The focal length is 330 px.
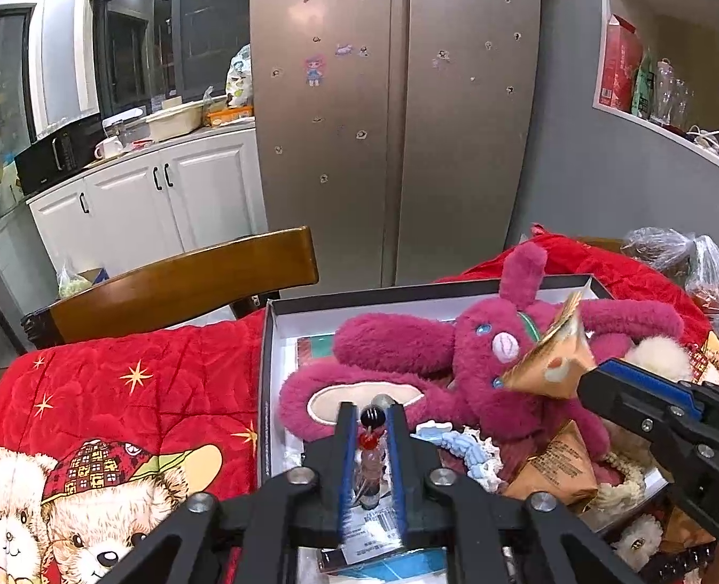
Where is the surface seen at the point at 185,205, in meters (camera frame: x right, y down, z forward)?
(-0.784, -0.403, 1.299)

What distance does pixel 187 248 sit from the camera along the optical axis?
4.700 ft

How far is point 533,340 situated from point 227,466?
0.671 feet

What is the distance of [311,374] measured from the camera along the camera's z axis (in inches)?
7.21

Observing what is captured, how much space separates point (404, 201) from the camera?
1062 millimetres

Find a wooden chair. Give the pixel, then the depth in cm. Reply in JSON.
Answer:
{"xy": [179, 282], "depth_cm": 38.4}

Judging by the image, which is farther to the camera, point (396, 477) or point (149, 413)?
point (149, 413)

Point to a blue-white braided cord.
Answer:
(462, 445)

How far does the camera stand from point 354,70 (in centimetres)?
77.9

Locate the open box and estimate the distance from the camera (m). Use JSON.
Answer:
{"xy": [430, 293], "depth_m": 0.258}

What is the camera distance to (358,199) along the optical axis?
103.9cm

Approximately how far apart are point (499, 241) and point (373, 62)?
2.721 feet

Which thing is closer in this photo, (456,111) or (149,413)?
(149,413)

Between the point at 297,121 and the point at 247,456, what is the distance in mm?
906

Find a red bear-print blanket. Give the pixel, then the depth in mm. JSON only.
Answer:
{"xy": [110, 383], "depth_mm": 217}

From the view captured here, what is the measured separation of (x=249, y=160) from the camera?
1251mm

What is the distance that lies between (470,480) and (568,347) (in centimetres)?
8.8

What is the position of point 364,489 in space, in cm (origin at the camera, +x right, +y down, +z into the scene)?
(0.2, 10.2, 14.8)

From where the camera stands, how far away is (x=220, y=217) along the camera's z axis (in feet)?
4.534

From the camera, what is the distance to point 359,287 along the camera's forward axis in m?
1.258

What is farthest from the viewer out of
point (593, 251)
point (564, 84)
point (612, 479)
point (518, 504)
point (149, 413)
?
point (564, 84)
